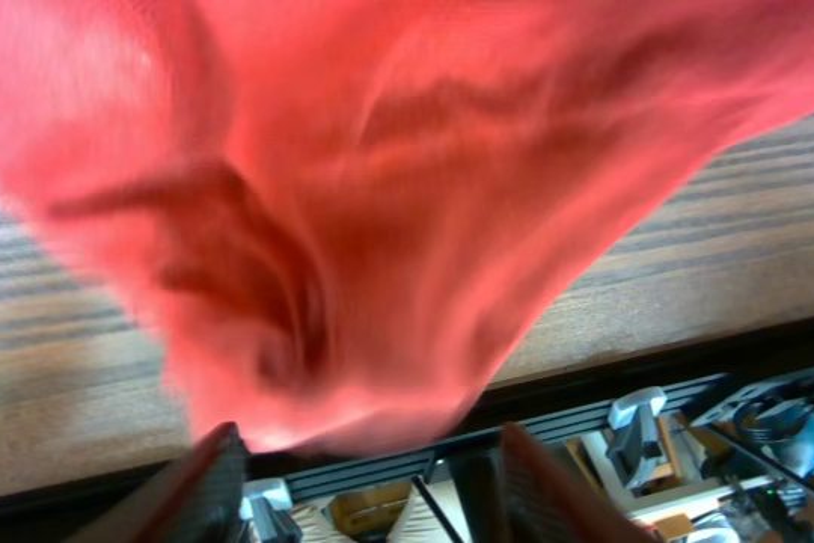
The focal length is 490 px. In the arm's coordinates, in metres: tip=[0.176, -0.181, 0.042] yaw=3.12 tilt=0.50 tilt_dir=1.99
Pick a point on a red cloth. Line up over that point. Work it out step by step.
Red cloth: at (338, 175)
Spot straight below the gripper: (323, 235)
Error right in the image ~ 0.005 m
Error up in the image ~ 0.018 m
Image right, in the arm's axes = (cos(yaw), sin(yaw)) = (cos(3.12), sin(3.12)) = (-1.000, 0.022)
Image up, in the arm's axes = (-sin(yaw), cos(yaw)) = (-0.022, -1.000)
Move = error right * image right + error up * image up = 0.005 * (-1.000, 0.022) + 0.018 * (-0.022, -1.000) = (-0.005, -0.018) m
Goal = tip + move = (0.176, -0.181) + (-0.005, -0.018) = (0.171, -0.199) m
Distance to move = sqrt((-0.005)**2 + (-0.018)**2) = 0.019 m
Lined up before the move (within 0.02 m)? 0.019 < 0.02, so yes
